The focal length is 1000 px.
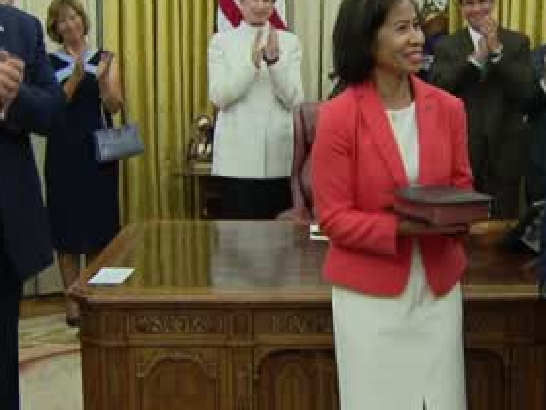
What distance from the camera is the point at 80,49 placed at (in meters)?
5.96

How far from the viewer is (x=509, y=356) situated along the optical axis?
3069 mm

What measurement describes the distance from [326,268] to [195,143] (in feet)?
12.2

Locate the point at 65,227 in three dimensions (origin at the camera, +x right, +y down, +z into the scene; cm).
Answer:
(-123, 13, 605)

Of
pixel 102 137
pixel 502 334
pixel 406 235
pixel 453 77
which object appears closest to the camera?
pixel 406 235

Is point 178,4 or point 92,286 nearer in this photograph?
point 92,286

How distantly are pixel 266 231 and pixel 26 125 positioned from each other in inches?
57.9

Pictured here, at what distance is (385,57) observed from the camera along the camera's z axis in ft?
8.49

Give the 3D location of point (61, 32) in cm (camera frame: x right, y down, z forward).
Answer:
(-122, -100, 588)

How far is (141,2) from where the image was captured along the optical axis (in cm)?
674

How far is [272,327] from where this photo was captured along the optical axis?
308 cm

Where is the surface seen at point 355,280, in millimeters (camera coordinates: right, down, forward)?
(216, 195, 2604)

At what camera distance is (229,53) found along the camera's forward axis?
553 centimetres

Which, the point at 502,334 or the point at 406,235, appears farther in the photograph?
the point at 502,334

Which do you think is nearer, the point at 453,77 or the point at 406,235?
the point at 406,235

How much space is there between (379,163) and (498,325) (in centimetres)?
80

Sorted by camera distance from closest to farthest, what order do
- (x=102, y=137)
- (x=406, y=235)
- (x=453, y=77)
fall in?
(x=406, y=235) < (x=453, y=77) < (x=102, y=137)

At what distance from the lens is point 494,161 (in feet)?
16.1

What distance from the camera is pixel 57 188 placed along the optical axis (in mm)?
6061

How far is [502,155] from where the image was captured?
4.94 m

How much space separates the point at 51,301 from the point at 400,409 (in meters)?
4.51

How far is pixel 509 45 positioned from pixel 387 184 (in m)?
2.46

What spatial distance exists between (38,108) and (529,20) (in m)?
4.66
